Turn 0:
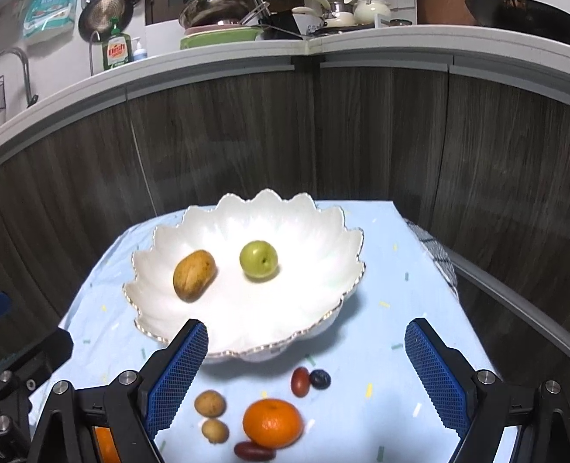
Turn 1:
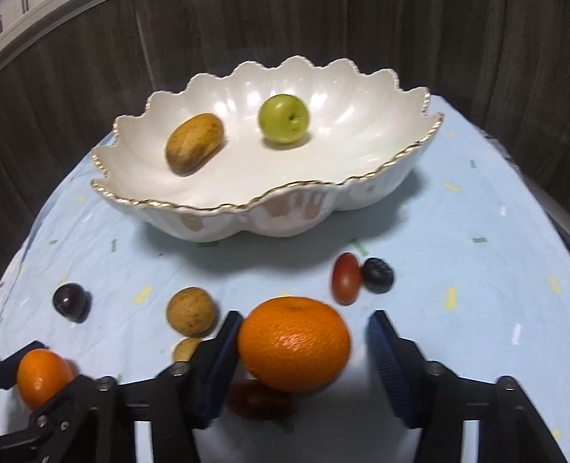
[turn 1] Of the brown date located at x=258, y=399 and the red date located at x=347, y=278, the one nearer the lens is the brown date.
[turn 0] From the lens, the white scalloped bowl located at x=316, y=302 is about 29.6 centimetres away.
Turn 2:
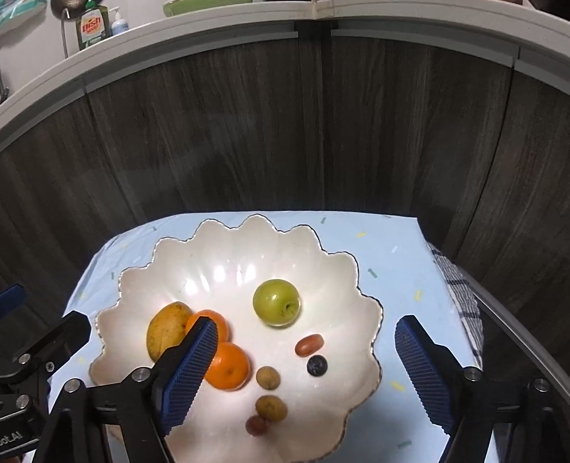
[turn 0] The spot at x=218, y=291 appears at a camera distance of 33.2 centimetres.
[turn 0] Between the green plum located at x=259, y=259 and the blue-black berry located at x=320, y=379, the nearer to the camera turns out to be the blue-black berry.
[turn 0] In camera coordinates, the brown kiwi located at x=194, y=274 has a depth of 32.1 centimetres.
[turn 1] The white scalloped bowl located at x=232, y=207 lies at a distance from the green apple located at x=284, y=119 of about 14.1 centimetres.
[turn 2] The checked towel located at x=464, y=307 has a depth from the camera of 26.4 centimetres.
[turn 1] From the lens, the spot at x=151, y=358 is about 12.7 centimetres away.
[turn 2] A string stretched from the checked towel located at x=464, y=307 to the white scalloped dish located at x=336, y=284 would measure 16.8 centimetres.
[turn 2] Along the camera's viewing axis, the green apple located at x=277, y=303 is 25.5 centimetres out.
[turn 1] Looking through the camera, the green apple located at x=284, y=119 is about 22.2 centimetres away.
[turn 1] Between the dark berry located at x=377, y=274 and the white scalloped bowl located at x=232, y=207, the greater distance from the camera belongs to the dark berry.
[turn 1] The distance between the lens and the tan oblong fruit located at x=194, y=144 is 22.7 centimetres.
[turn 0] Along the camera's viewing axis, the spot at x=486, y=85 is 25.9 centimetres out.
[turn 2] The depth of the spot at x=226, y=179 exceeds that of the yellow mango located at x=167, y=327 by 29.8 centimetres.
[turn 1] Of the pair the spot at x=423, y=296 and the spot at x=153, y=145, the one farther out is the spot at x=153, y=145.
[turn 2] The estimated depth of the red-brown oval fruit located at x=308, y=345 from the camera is 24.4 centimetres.
